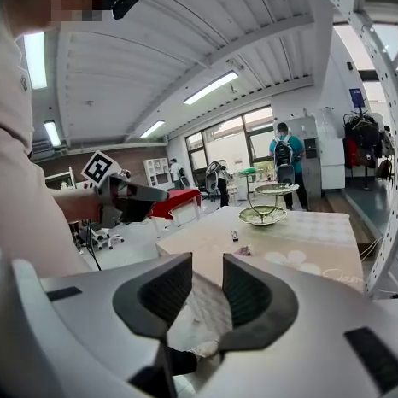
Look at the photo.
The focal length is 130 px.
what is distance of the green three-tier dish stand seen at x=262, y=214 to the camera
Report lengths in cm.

62.1

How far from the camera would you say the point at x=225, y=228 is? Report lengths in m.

0.659

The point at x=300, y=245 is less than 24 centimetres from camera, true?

No.

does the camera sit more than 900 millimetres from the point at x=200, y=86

Yes.

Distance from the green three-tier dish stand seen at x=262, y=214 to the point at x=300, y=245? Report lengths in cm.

26.3

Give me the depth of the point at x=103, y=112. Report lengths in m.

2.320

